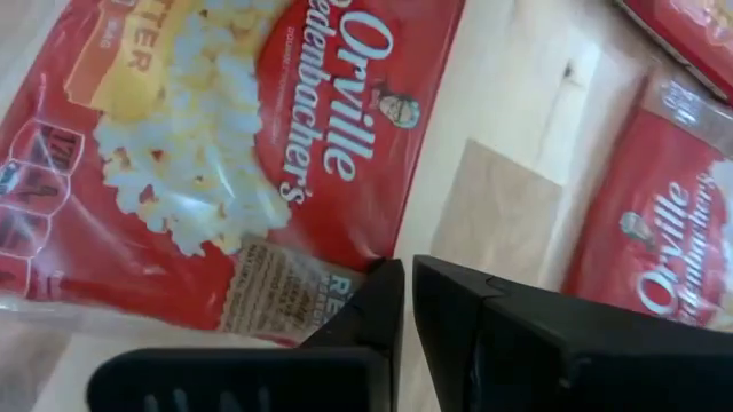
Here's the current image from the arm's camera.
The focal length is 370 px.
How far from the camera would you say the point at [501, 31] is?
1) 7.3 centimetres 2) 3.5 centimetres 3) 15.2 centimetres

3

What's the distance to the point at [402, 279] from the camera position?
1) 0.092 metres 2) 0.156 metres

1

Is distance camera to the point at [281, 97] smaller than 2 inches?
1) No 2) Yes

1

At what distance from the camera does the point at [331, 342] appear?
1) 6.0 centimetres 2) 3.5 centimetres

1

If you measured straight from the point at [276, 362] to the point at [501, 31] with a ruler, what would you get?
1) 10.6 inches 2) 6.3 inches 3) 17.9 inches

2

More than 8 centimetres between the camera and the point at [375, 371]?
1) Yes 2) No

2

